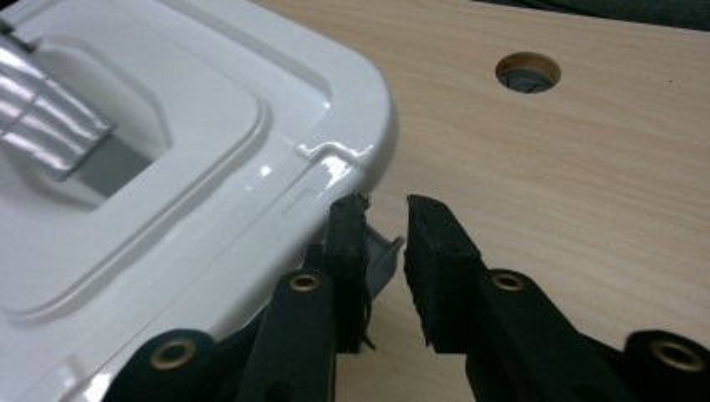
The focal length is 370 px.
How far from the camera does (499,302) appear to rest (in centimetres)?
6.4

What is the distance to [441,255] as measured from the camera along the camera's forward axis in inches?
2.91

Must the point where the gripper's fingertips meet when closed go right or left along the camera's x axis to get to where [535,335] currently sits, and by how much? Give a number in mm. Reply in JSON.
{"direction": "right", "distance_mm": 19}

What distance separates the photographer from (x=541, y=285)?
0.21 metres

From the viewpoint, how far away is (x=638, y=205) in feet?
0.73

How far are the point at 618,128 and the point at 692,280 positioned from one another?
0.363 ft

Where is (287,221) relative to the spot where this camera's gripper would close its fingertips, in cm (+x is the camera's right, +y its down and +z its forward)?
(-2.9, 0.0, -0.2)

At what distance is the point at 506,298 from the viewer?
6.5 centimetres

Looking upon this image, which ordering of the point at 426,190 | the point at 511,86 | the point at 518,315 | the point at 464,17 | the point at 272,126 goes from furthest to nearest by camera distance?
the point at 464,17, the point at 511,86, the point at 426,190, the point at 272,126, the point at 518,315

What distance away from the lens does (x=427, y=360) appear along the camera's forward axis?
7.75 inches

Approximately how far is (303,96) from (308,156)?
0.05 metres

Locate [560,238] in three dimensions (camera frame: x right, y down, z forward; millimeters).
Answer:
(125, 23, 219)

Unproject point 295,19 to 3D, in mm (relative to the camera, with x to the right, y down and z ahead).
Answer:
(-62, -193, 386)

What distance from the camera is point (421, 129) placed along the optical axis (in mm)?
281

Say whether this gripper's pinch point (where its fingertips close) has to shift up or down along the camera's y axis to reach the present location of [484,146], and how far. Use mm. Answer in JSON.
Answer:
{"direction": "up", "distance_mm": 46}

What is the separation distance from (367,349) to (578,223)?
0.15 m

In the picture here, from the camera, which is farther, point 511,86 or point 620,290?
point 511,86

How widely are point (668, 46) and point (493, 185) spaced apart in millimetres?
194

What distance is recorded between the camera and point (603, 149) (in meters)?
0.25

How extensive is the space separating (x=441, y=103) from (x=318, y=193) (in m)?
0.21

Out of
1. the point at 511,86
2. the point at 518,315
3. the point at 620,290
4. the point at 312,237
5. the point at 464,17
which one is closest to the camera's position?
the point at 518,315

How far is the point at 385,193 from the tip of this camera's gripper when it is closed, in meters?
0.14

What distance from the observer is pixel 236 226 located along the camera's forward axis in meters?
0.11

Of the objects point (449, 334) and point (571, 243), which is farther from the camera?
point (571, 243)

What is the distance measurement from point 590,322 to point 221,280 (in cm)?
19.3

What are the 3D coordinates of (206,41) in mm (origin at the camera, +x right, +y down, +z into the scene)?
(-79, -85, 193)
